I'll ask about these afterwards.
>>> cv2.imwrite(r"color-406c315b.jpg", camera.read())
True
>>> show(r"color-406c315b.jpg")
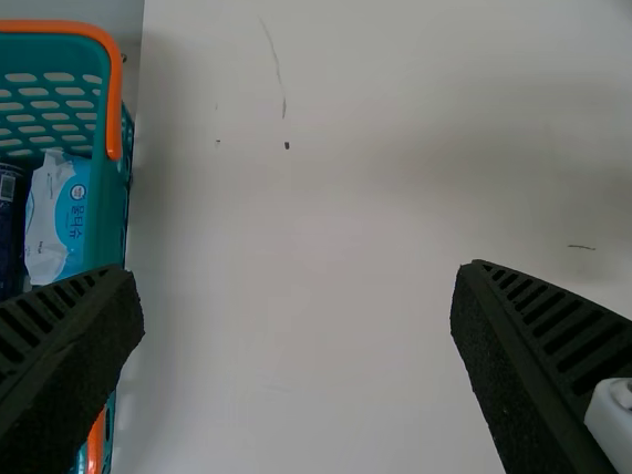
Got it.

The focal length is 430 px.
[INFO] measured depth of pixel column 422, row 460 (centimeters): 30.2
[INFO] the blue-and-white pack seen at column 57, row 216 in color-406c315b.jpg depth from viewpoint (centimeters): 45.8
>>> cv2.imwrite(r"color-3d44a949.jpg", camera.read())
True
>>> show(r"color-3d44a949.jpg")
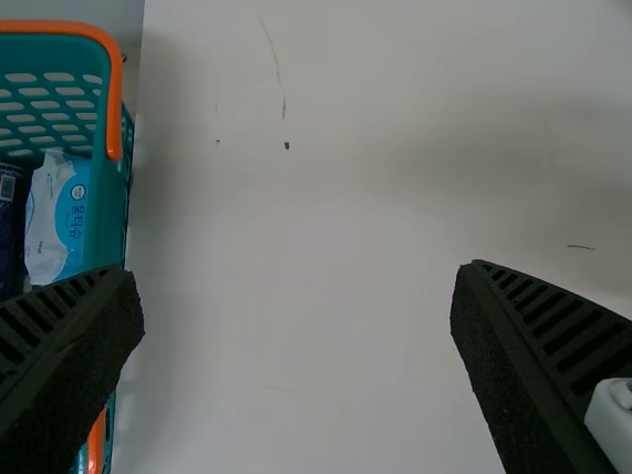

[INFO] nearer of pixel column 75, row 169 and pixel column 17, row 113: pixel column 17, row 113
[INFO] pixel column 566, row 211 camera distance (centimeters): 35.3
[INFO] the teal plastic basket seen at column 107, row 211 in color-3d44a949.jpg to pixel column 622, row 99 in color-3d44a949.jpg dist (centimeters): 44.3
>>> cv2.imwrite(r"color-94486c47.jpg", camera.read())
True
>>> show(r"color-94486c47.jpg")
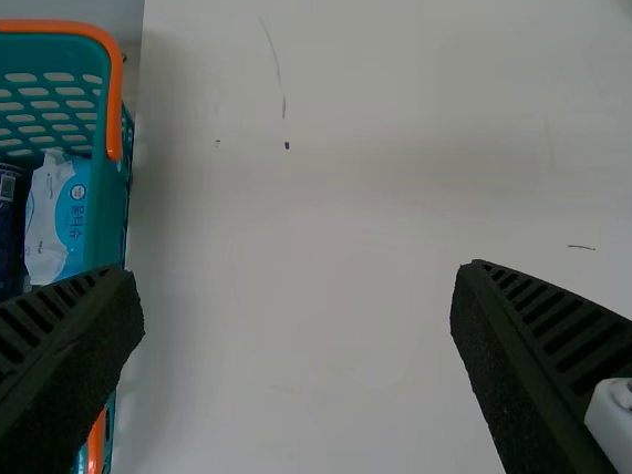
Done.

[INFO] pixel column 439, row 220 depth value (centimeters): 34.9
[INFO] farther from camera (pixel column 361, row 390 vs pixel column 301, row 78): pixel column 301, row 78
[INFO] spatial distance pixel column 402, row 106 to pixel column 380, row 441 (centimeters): 27.0
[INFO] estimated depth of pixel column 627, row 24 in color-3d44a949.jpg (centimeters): 40.4
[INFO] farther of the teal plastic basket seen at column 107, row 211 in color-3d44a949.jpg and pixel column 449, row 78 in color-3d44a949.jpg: pixel column 449, row 78 in color-3d44a949.jpg
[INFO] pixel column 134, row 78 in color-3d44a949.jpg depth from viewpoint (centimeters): 37.6
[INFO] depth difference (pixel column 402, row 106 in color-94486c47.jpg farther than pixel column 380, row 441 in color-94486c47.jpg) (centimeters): 6.9
